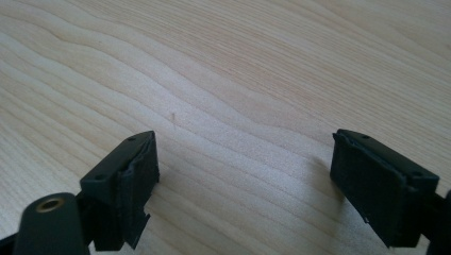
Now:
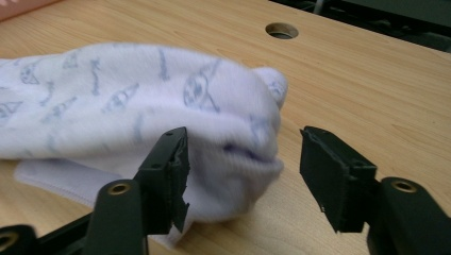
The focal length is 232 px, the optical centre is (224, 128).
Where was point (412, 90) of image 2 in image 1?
out of view
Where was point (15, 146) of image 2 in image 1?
out of view
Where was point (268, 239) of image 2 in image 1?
[272, 128]
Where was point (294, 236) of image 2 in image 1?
[308, 125]
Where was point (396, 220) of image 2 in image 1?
on the gripper
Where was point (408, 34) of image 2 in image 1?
out of view
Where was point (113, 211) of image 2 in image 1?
on the gripper
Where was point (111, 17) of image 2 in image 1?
out of view
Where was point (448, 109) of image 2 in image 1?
out of view
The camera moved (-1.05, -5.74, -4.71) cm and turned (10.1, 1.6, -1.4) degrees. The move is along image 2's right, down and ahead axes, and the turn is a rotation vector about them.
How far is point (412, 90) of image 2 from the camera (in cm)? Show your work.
Same point in image 1: out of view, so can't triangulate
Depth ≈ 27.1 cm
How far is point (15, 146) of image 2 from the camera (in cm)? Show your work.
Same point in image 1: out of view, so can't triangulate
Depth ≈ 16.4 cm
